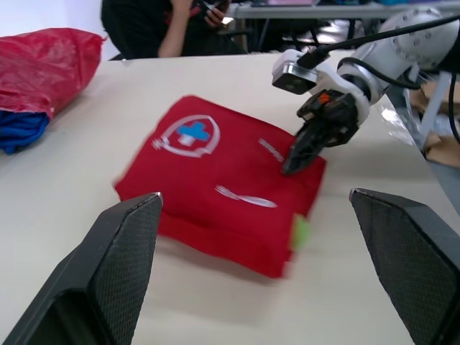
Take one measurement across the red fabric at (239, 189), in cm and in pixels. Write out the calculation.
True size ~ 15.9 cm
Endpoints: (141, 148), (295, 213)
Apparent size = sqrt((295 - 141)**2 + (213 - 148)**2) = 167 px
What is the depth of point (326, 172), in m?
0.34
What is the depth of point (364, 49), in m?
0.31
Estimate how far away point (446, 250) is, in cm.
6.0
